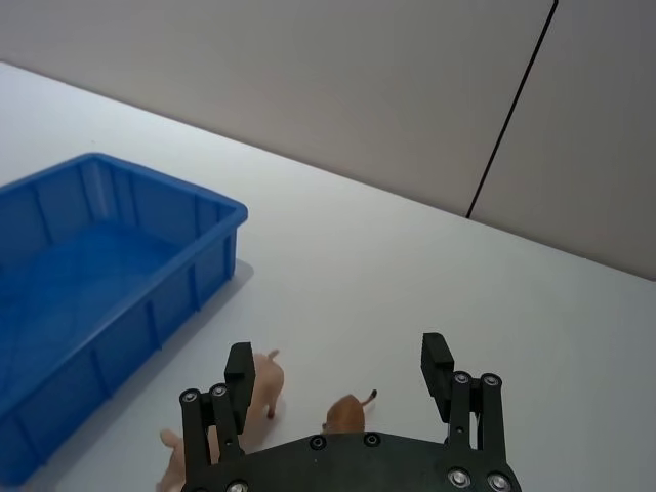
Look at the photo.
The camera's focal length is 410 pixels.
Operator: What distance is there between the pig located at (263, 382) and the spot at (156, 364)?
Robot: ~4 inches.
Operator: Estimate the distance from the camera to the pig located at (263, 382).
Robot: ~10 inches.
Operator: Is the spot at (531, 100) further back in the scene than the spot at (70, 330)?
Robot: Yes.
Operator: How much is the distance from the spot at (127, 142) to the spot at (238, 240)?
Robot: ~11 inches.
Operator: What is the distance between the camera and the spot at (238, 240)?
Robot: ~17 inches.
Operator: what depth is the spot at (156, 364) at
Robot: ~12 inches.
Operator: What depth would a depth sensor at the camera report for the spot at (520, 119)?
Robot: ~18 inches.
